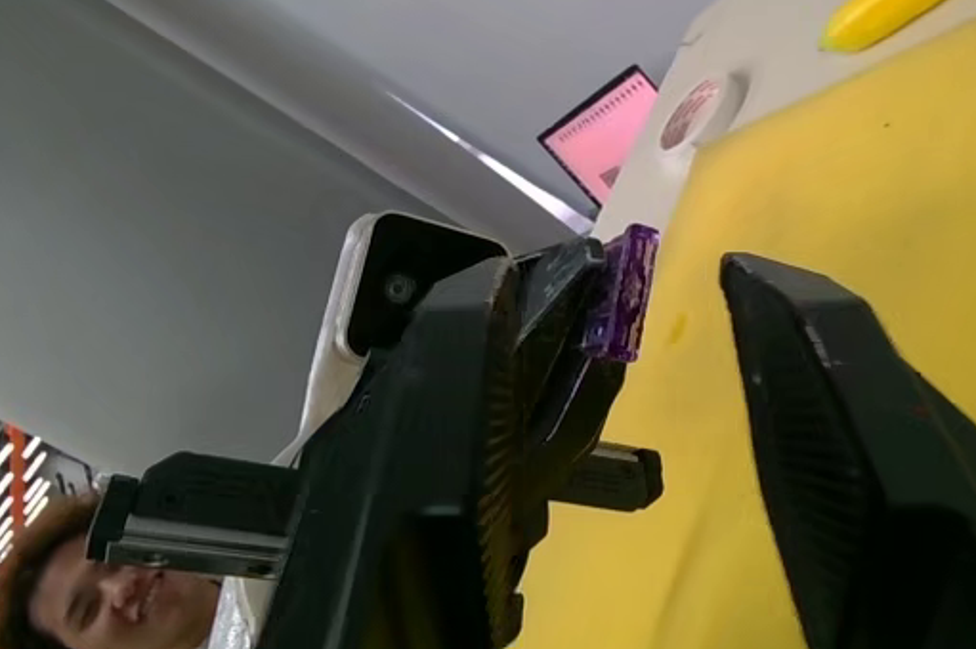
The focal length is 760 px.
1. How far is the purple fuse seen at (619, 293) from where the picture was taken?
About 113 millimetres
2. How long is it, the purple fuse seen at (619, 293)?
About 21 millimetres
